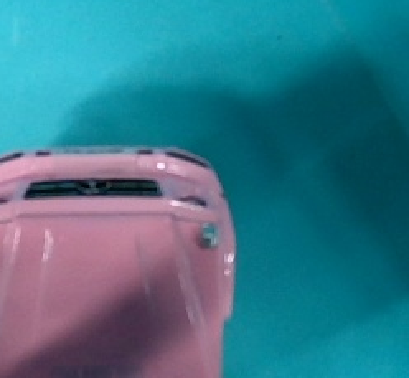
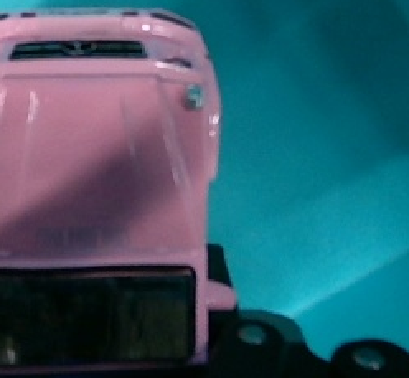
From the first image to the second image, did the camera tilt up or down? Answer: Down
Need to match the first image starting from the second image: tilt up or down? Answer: Up
